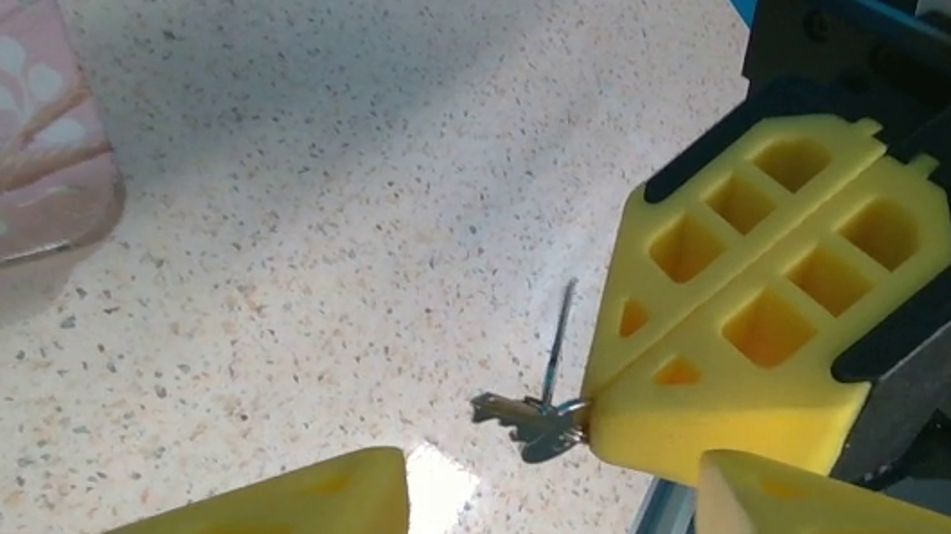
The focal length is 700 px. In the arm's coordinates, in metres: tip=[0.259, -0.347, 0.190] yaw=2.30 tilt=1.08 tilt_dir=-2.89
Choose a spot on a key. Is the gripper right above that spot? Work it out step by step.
Key: pixel (536, 419)
Going straight down, the gripper lands at: (190, 515)
Gap right in the picture ~ 0.007 m
Gap up in the picture ~ 0.010 m
Picture right, in the arm's axes = (cos(yaw), sin(yaw)) = (cos(2.30), sin(2.30)) = (-0.666, 0.746)
Picture up, in the arm's axes = (-sin(yaw), cos(yaw)) = (-0.746, -0.666)
Move = gap right * picture right + gap up * picture up = 0.007 * (-0.666, 0.746) + 0.010 * (-0.746, -0.666) = (-0.012, -0.001) m
Goal = tip + move = (0.259, -0.347) + (-0.012, -0.001) = (0.247, -0.348) m
Length of the move = sqrt((-0.012)**2 + (-0.001)**2) = 0.012 m
Lined up (within 0.02 m)? 0.012 < 0.02, so yes
